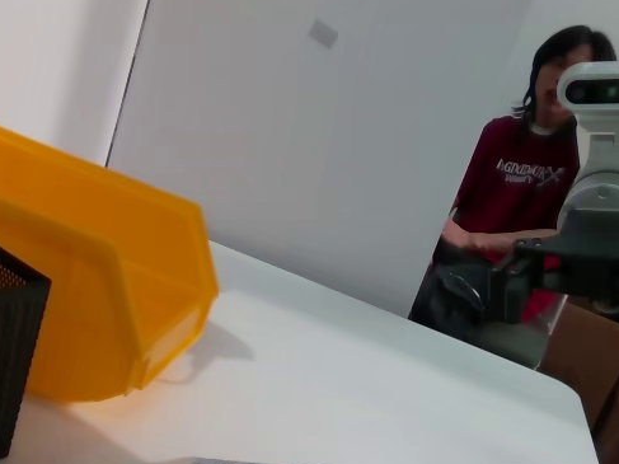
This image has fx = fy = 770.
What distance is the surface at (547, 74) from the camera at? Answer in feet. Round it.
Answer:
Approx. 7 feet
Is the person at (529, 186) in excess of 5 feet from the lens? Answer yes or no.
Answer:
Yes
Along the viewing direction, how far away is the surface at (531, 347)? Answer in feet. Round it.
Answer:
Approx. 7 feet
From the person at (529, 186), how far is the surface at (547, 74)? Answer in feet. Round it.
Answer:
Approx. 1 foot
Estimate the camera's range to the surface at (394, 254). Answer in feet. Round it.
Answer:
Approx. 3 feet
